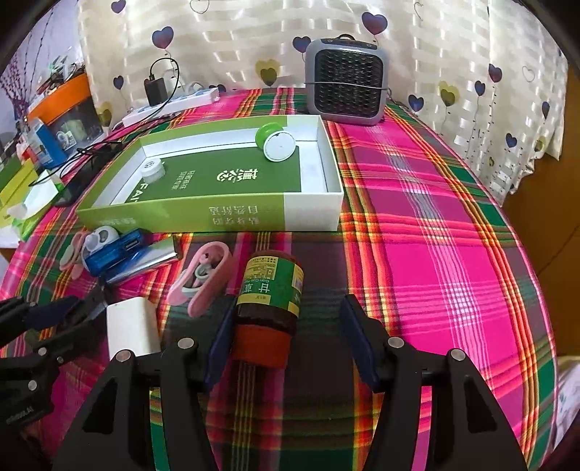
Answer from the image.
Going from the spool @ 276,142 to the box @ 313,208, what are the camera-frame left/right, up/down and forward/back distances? 27 mm right; 74 mm down; 59 mm back
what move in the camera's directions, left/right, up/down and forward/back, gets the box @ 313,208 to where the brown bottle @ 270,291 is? 24 mm left; 44 mm down; 41 mm back
